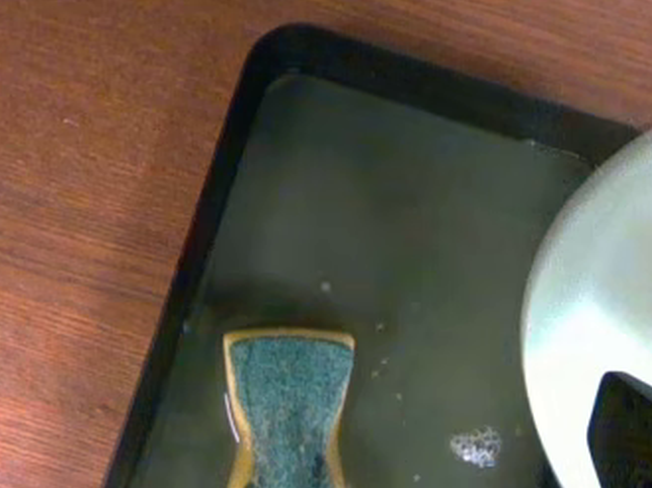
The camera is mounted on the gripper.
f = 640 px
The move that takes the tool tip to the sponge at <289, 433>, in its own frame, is zero centimetres to the right, thirteen centimetres down and twelve centimetres forward.
